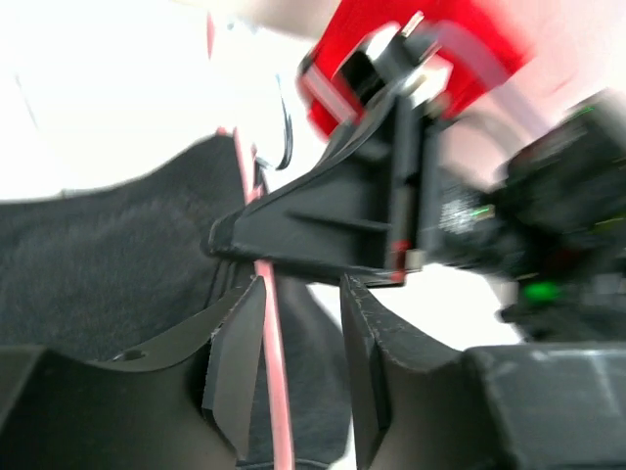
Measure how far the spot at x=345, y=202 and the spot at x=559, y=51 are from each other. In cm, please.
roughly 58.2 centimeters

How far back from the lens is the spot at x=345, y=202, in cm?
19.4 centimeters from the camera.

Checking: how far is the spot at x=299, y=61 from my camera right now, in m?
Estimated at 0.727 meters.

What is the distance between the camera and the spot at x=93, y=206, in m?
It's roughly 0.352 meters from the lens.

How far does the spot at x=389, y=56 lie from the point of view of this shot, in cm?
Depth: 24.1 centimeters.

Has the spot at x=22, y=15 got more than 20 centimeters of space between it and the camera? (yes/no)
Yes

